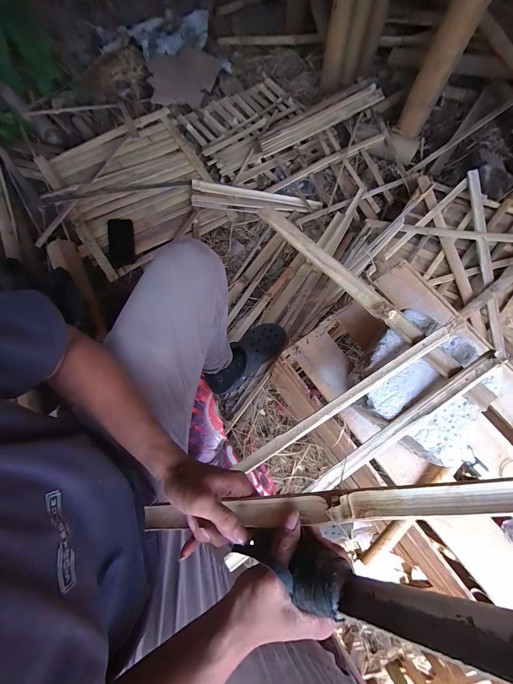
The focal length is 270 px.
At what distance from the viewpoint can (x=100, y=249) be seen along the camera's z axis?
899 mm

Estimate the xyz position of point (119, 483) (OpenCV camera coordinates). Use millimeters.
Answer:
(-170, 175, 340)

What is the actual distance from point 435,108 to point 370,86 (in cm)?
34.6

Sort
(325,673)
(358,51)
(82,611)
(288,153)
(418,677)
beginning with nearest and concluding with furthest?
1. (82,611)
2. (325,673)
3. (418,677)
4. (288,153)
5. (358,51)

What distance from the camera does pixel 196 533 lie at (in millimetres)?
299

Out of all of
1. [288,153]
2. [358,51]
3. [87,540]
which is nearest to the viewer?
[87,540]

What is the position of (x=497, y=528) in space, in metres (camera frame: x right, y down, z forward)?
(0.408, 0.315, 0.463)

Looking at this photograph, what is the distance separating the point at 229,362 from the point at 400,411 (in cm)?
43.3

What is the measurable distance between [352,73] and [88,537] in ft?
6.26

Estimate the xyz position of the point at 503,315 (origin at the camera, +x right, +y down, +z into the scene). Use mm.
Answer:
(733, -79, 812)

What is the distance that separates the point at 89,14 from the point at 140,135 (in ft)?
4.18

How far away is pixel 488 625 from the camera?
0.16 meters

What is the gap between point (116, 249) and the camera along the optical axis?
91.9cm

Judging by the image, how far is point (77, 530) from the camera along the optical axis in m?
0.26

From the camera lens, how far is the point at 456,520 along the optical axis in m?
0.47

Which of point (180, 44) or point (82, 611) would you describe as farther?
point (180, 44)

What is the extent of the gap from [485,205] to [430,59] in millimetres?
504

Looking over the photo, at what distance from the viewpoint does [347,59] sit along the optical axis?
1.25 meters

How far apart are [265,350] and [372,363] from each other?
0.40 meters

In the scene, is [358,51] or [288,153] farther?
[358,51]

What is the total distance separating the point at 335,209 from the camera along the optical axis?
102.6cm

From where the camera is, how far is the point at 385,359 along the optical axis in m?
0.45

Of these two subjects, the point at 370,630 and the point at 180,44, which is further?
the point at 180,44
